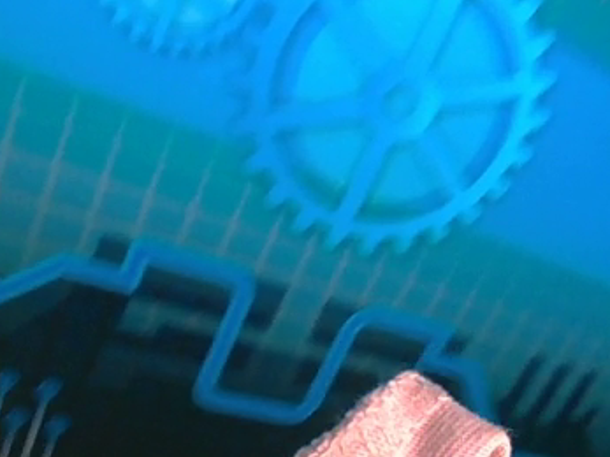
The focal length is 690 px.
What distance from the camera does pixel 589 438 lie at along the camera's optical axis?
0.828 metres

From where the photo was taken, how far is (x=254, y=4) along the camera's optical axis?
1.773 feet

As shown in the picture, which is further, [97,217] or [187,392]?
[187,392]

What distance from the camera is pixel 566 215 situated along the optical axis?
0.680m

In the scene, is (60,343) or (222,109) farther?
(60,343)

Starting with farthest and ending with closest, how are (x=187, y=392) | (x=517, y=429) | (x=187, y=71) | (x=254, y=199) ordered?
1. (x=517, y=429)
2. (x=187, y=392)
3. (x=254, y=199)
4. (x=187, y=71)

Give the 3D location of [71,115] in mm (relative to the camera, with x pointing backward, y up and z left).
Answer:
(-547, 86, 177)

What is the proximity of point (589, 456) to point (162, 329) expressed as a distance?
57.7 cm

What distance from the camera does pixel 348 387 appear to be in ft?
2.342

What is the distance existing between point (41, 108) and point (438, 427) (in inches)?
20.62

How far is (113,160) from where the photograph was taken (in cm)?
56.8

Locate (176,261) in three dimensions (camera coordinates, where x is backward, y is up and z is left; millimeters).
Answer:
(-616, -30, 112)

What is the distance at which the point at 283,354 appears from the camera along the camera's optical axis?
2.233 feet

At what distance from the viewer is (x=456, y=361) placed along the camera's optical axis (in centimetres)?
73.1

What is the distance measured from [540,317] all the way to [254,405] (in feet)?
1.061

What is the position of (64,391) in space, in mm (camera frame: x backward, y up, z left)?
(-644, -151, 221)

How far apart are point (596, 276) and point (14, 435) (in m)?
0.611

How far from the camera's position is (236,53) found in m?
0.553

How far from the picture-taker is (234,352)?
667 millimetres

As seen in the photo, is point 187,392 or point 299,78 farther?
point 187,392

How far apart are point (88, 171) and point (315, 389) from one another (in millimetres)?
312

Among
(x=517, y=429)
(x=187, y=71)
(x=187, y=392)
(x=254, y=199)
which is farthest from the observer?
(x=517, y=429)

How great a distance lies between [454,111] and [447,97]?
0.015m
